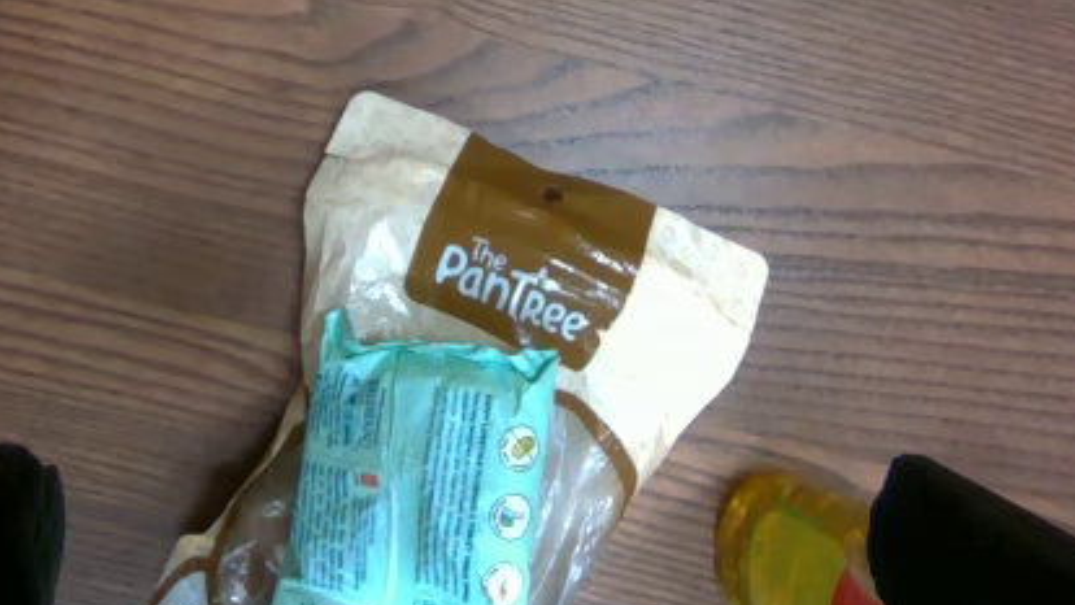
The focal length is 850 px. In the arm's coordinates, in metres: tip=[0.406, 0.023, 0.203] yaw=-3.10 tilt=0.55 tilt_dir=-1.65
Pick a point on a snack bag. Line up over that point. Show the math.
Snack bag: pixel (486, 250)
Going straight down, the gripper lands at: (408, 358)
Gap right in the picture ≈ 0.025 m
Gap up in the picture ≈ 0.032 m
Picture right, in the arm's axes = (cos(yaw), sin(yaw)) = (cos(-3.10), sin(-3.10)) = (-0.999, -0.042)
Picture up, in the arm's axes = (-sin(yaw), cos(yaw)) = (0.042, -0.999)
Move = gap right × picture right + gap up × picture up = 0.025 × (-0.999, -0.042) + 0.032 × (0.042, -0.999) = (-0.024, -0.033) m
Goal = tip + move = (0.406, 0.023) + (-0.024, -0.033) = (0.382, -0.010) m
Distance to move = √((-0.024)² + (-0.033)²) = 0.041 m
Lined up before the move (within 0.02 m)? 0.041 ≥ 0.02, so no
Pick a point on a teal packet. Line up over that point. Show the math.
Teal packet: pixel (416, 515)
Going straight down, the gripper lands at: (408, 358)
Gap right in the picture ≈ 0.003 m
Gap up in the picture ≈ -0.044 m
Picture right, in the arm's axes = (cos(yaw), sin(yaw)) = (cos(-3.10), sin(-3.10)) = (-0.999, -0.042)
Picture up, in the arm's axes = (-sin(yaw), cos(yaw)) = (0.042, -0.999)
Move = gap right × picture right + gap up × picture up = 0.003 × (-0.999, -0.042) + (-0.044) × (0.042, -0.999) = (-0.005, 0.044) m
Goal = tip + move = (0.406, 0.023) + (-0.005, 0.044) = (0.401, 0.067) m
Distance to move = √((-0.005)² + 0.044²) = 0.044 m
Lined up before the move (within 0.02 m)? 0.044 ≥ 0.02, so no
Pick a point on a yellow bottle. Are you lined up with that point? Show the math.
Yellow bottle: pixel (793, 562)
Going straight down, the gripper lands at: (408, 358)
Gap right in the picture ≈ 0.118 m
Gap up in the picture ≈ -0.061 m
Picture right, in the arm's axes = (cos(yaw), sin(yaw)) = (cos(-3.10), sin(-3.10)) = (-0.999, -0.042)
Picture up, in the arm's axes = (-sin(yaw), cos(yaw)) = (0.042, -0.999)
Move = gap right × picture right + gap up × picture up = 0.118 × (-0.999, -0.042) + (-0.061) × (0.042, -0.999) = (-0.120, 0.056) m
Goal = tip + move = (0.406, 0.023) + (-0.120, 0.056) = (0.286, 0.079) m
Distance to move = √((-0.120)² + 0.056²) = 0.132 m
Lined up (within 0.02 m)? 0.132 ≥ 0.02, so no
